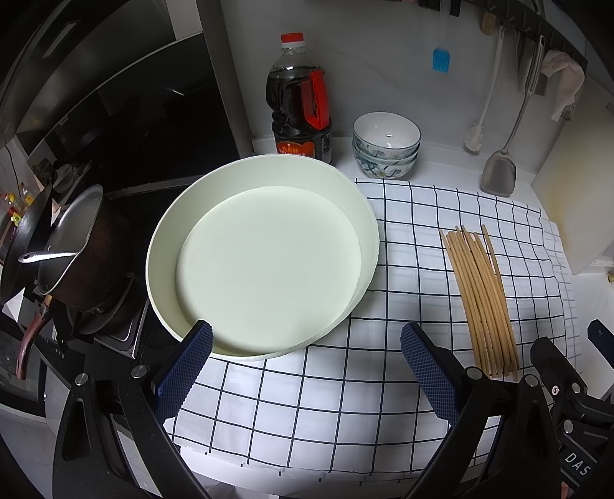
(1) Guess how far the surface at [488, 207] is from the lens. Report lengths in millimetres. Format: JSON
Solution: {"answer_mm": 339}
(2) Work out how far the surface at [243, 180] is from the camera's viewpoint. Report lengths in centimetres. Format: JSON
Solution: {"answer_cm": 35.6}
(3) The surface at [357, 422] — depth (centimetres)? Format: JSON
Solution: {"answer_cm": 21.1}
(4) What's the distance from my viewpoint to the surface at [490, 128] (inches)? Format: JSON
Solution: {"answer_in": 12.7}
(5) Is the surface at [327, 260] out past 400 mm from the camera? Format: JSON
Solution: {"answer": false}
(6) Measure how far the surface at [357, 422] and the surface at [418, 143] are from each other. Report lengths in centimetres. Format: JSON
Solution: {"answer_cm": 40.5}
